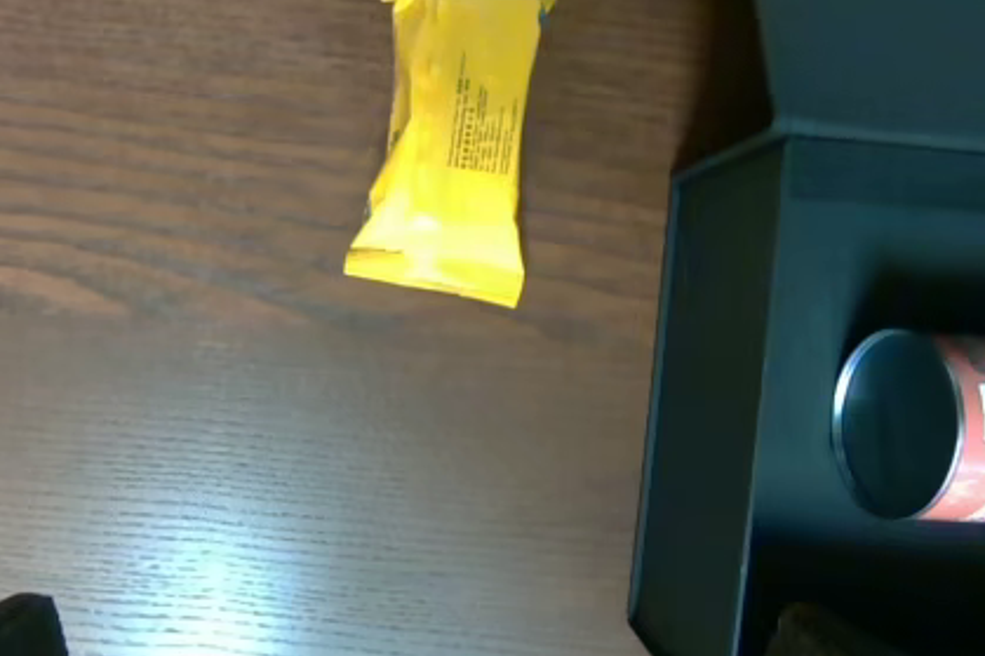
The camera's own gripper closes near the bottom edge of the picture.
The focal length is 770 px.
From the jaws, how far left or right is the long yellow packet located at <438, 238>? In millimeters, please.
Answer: Right: 10 mm
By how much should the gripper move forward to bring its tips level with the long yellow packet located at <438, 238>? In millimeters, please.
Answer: Approx. 194 mm
